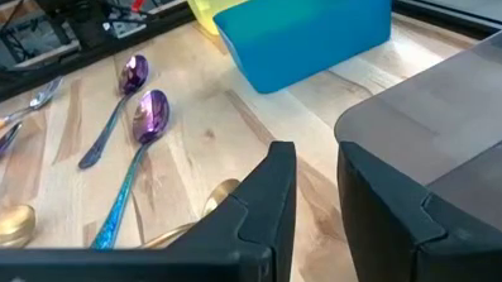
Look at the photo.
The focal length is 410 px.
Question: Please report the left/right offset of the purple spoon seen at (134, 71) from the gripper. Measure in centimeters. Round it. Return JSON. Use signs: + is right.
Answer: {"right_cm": -19}

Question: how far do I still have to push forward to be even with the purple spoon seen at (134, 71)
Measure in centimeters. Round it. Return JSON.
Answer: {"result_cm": 37}

